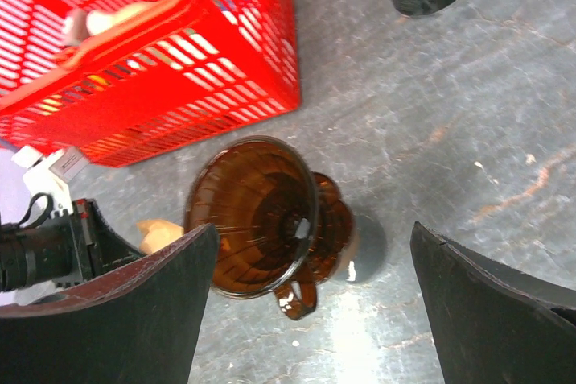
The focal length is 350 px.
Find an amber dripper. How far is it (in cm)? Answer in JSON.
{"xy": [270, 203], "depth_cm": 27.8}
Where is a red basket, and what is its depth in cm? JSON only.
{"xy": [185, 74], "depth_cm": 35.9}
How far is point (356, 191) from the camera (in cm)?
41.9
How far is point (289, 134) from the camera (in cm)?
48.2
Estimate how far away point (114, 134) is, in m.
0.475
